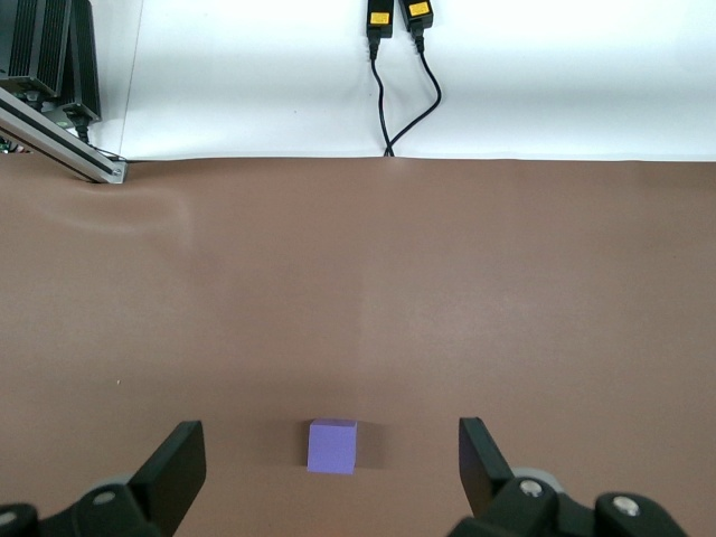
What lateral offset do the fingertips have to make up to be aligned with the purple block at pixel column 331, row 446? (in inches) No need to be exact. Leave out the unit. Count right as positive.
-1

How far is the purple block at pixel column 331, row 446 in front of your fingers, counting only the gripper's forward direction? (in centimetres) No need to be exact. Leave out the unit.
38

